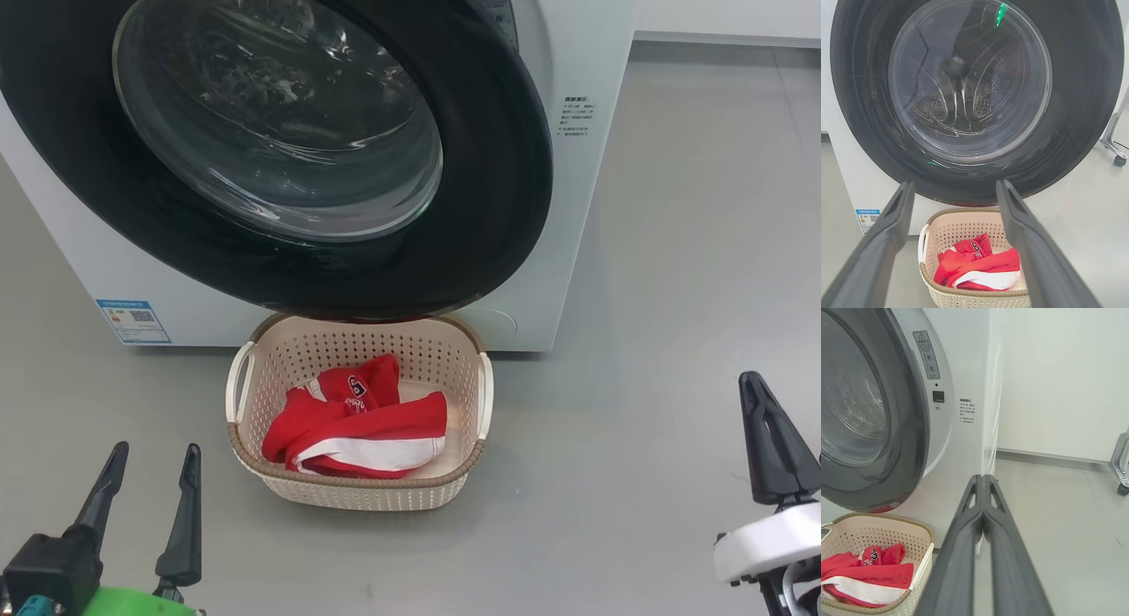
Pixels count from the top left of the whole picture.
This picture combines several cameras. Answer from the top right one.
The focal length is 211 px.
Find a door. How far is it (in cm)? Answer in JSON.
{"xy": [1081, 85], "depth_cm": 34.1}
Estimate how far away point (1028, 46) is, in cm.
36.3
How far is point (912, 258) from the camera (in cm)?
56.2
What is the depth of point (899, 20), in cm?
33.7
